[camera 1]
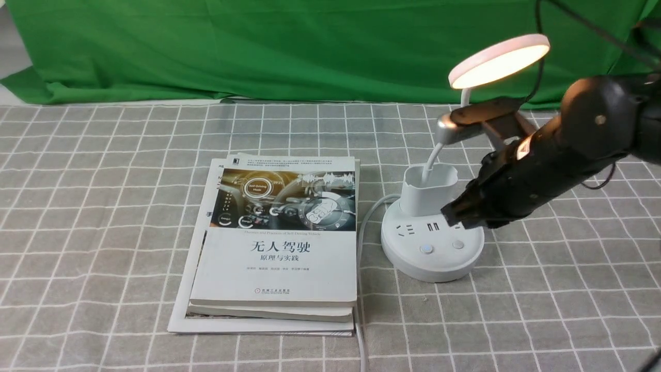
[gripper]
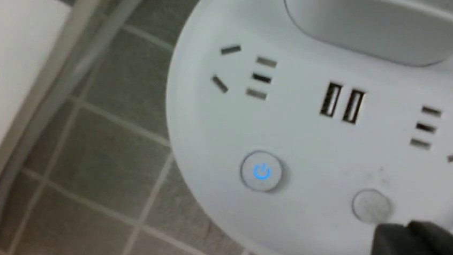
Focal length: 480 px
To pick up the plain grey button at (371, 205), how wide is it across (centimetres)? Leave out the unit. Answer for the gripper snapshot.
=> 1.5
